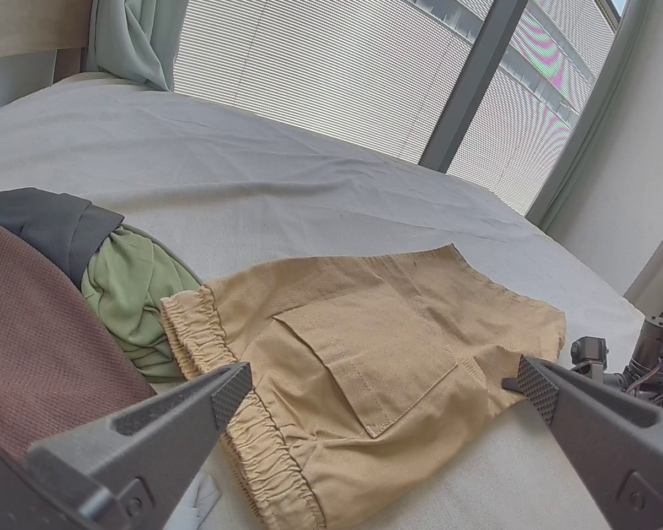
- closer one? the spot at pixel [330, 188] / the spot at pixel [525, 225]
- the spot at pixel [330, 188]
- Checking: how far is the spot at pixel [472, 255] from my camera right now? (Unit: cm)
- ~56.3 centimeters
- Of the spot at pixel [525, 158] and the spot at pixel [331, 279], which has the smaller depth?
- the spot at pixel [331, 279]
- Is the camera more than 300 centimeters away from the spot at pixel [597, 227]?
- no
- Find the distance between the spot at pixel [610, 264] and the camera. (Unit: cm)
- ~132.0 centimeters
